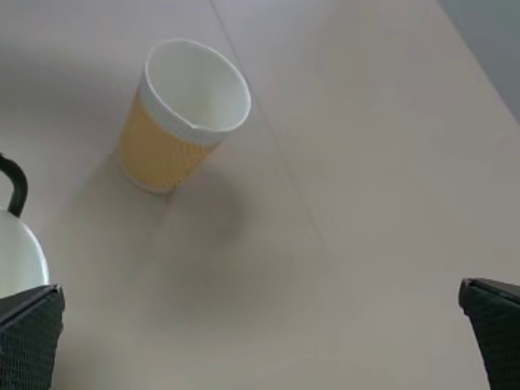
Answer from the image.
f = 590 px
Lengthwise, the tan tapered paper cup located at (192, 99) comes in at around 99 mm.
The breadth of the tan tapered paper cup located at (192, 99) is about 63 mm.
